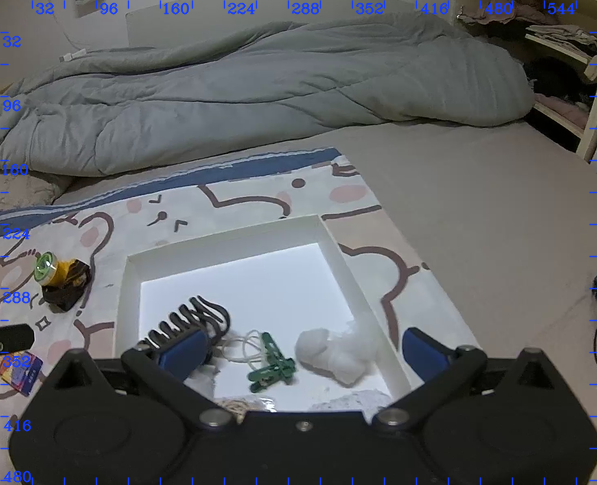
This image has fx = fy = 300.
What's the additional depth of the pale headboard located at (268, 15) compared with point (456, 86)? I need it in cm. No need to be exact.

around 16 cm

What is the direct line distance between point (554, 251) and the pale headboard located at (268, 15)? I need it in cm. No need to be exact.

around 116 cm

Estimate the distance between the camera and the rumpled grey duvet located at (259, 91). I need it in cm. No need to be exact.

around 66 cm

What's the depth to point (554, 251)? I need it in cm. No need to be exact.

around 41 cm

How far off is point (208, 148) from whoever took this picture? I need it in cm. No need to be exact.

around 66 cm

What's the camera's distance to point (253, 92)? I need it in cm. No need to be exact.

around 66 cm

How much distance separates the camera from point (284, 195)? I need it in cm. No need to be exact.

around 53 cm

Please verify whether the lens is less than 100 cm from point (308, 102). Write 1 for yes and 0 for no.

1

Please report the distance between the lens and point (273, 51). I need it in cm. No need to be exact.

around 81 cm

